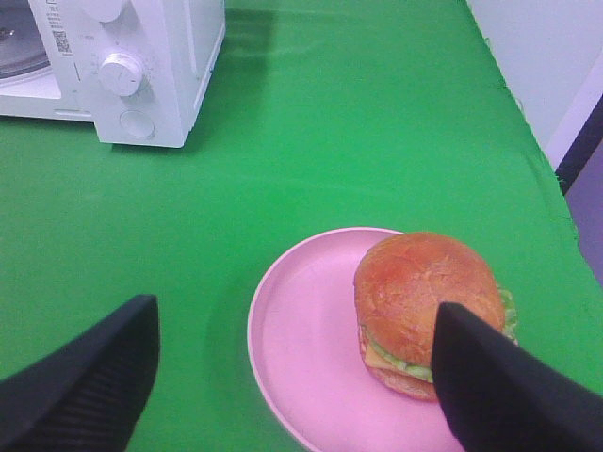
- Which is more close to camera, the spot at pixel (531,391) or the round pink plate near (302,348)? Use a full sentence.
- When the spot at pixel (531,391) and the round pink plate near (302,348) are compared by distance to the camera, the closer is the spot at pixel (531,391).
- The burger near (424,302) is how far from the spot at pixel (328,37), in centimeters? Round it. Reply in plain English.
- Straight-line distance, the spot at pixel (328,37) to the burger near (424,302): 57 cm.
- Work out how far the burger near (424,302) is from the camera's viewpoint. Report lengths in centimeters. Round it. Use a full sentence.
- The estimated depth of the burger near (424,302) from the camera is 31 cm.
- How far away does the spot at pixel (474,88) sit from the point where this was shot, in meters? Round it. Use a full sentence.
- Measured from the camera, the spot at pixel (474,88) is 0.68 m away.
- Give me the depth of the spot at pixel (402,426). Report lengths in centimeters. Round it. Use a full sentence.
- The camera sees the spot at pixel (402,426) at a depth of 34 cm.
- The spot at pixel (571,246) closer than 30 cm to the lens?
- No
